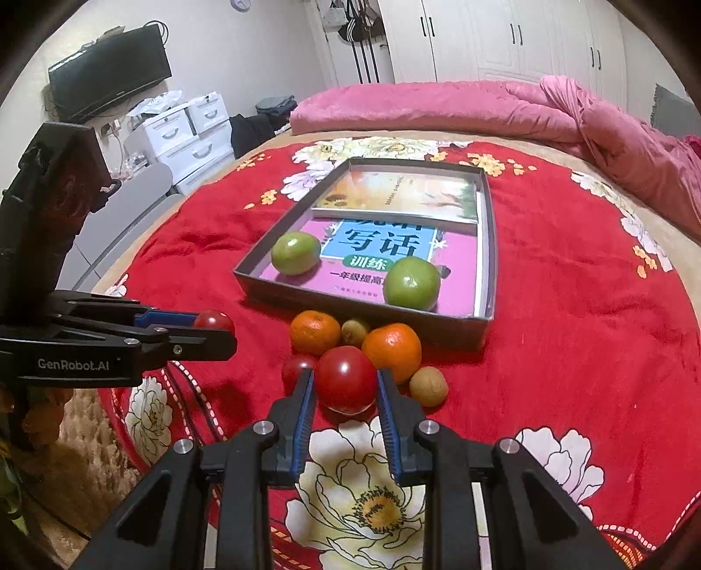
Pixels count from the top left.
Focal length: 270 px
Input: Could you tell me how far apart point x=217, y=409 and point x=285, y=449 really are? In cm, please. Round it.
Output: About 15 centimeters, straight-line.
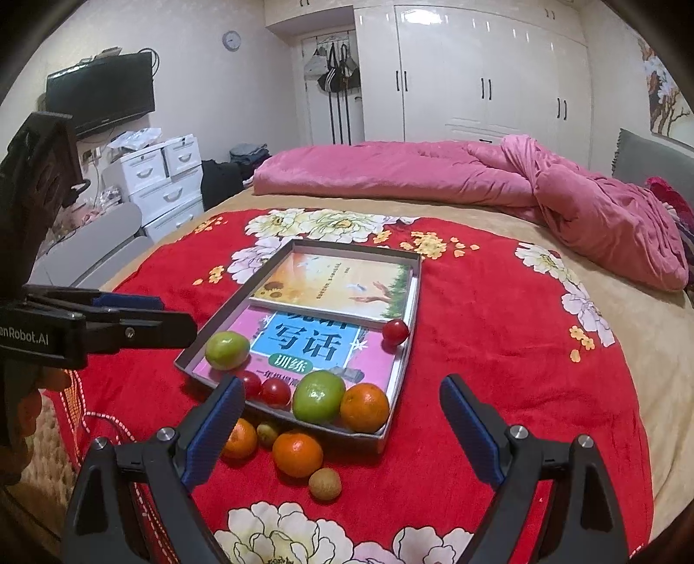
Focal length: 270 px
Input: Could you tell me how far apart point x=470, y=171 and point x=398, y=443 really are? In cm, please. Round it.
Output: About 75 centimeters, straight-line.
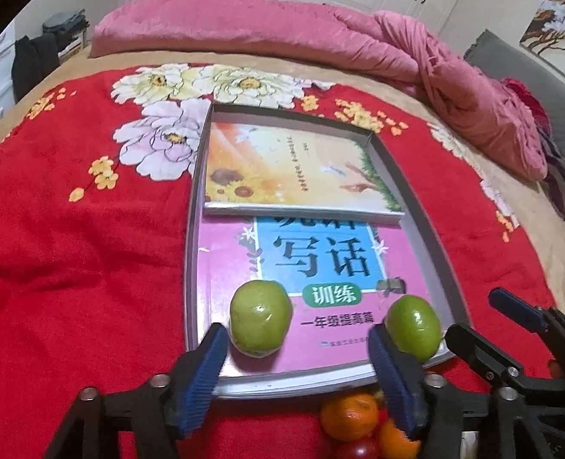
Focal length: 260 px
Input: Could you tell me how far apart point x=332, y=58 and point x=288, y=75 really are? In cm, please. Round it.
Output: About 19 centimeters, straight-line.
